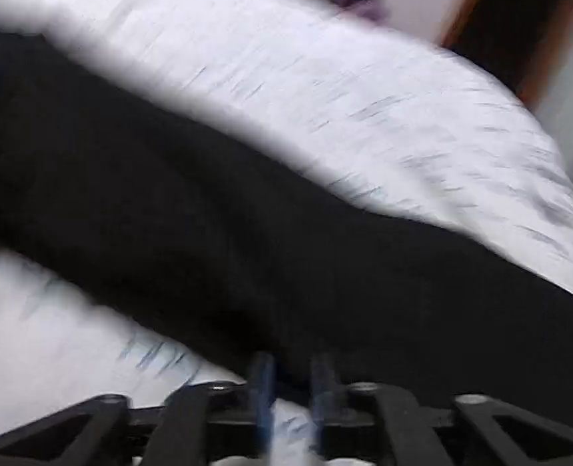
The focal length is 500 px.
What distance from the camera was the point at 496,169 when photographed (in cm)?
38.0

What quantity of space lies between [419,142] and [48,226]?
0.30 m

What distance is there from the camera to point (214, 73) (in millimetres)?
366

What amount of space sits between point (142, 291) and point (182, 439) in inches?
3.60

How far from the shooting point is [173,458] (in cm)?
6.7

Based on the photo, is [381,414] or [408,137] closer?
[381,414]

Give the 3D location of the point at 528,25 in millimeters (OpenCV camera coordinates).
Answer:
(1693, -1490, 2990)

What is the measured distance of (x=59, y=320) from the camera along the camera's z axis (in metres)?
0.14

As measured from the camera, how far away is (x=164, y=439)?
73 mm

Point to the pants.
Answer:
(246, 231)

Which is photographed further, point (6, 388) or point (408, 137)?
point (408, 137)

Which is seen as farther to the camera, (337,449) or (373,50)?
(373,50)

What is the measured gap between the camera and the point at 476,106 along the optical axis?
21.40 inches

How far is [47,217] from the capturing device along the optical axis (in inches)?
6.41

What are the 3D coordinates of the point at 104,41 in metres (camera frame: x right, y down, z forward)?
(-0.142, -0.149, 0.349)

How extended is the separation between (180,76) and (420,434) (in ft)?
1.04

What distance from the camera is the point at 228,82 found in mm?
356

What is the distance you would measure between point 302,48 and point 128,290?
1.361ft
